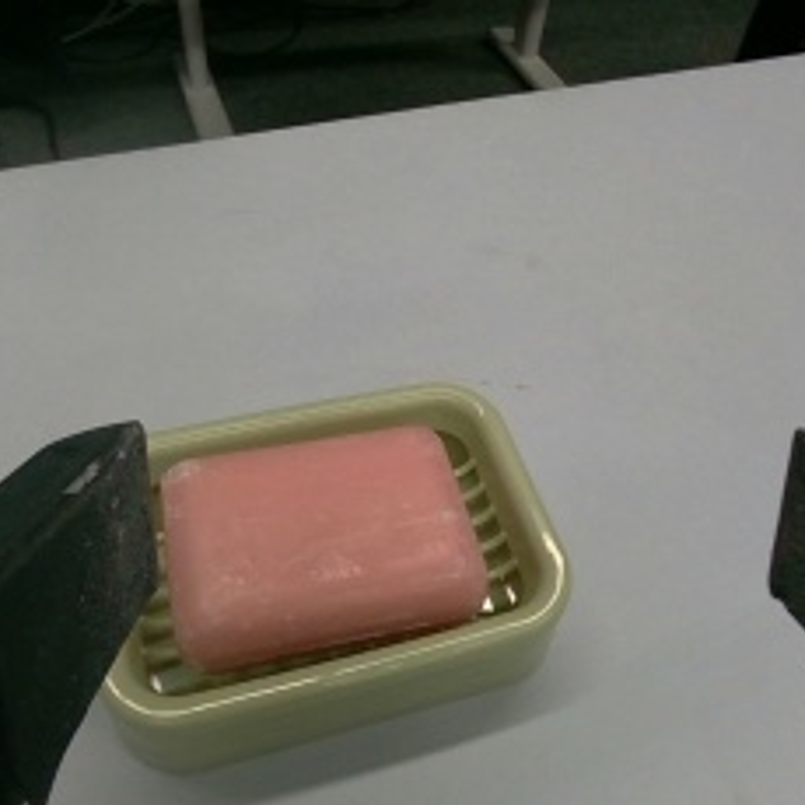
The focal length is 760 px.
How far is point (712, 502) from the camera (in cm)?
25.5
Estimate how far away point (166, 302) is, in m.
0.292
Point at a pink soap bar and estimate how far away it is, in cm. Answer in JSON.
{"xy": [323, 551], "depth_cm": 18.4}
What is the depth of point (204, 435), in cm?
21.8
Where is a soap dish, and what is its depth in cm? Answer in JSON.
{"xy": [201, 719], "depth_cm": 17.3}
